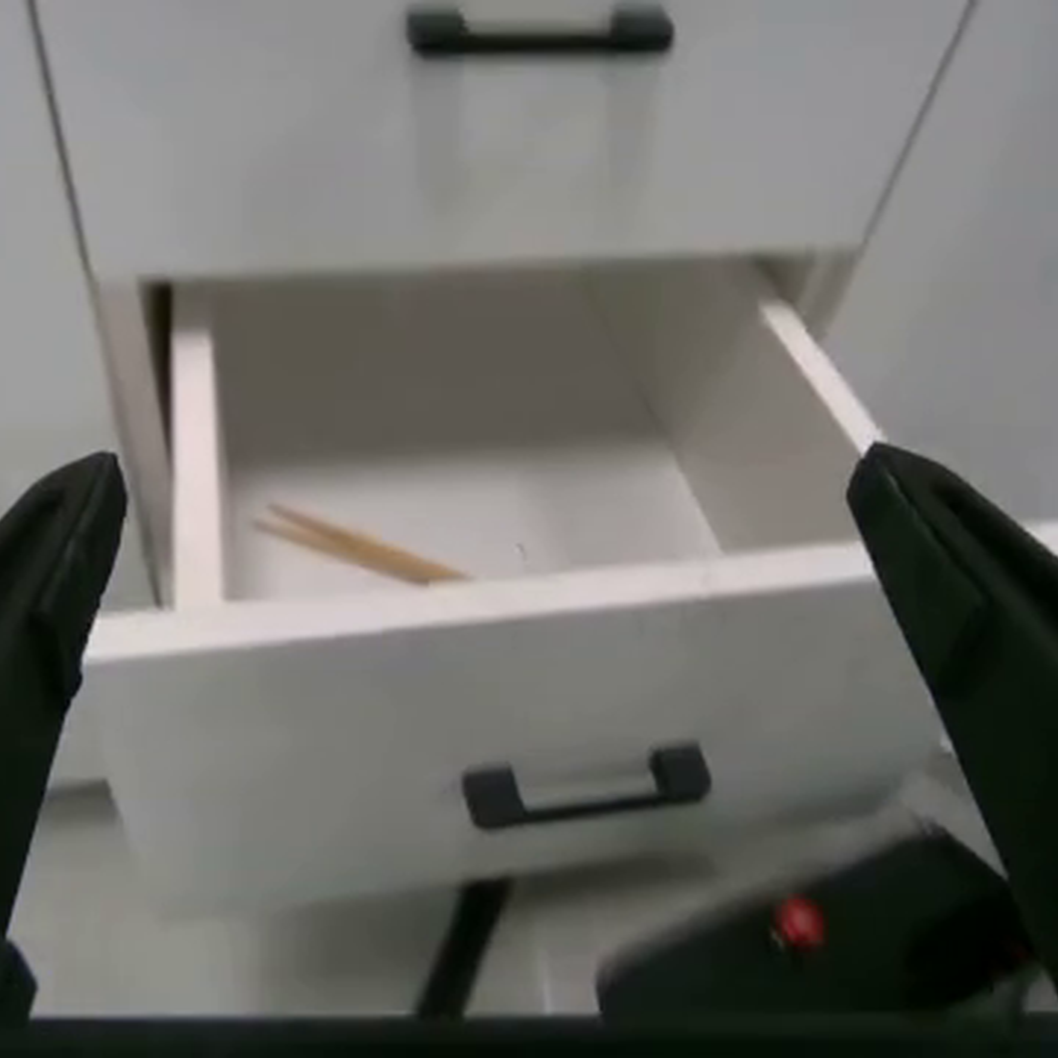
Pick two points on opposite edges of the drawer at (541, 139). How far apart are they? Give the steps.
Real size ≈ 35.8 cm
Endpoints: (66, 139), (903, 139)
Apparent size = 903 - 66 = 837 px
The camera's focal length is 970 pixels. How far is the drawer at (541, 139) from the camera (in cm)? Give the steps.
Depth = focal length * real size / apparent size = 970 * 35.8 / 837 = 41.5 cm
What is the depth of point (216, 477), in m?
0.39
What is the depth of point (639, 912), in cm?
67.8
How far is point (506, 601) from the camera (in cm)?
31.9
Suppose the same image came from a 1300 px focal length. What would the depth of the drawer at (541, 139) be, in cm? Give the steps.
Depth = focal length * real size / apparent size = 1300 * 35.8 / 837 = 55.6 cm
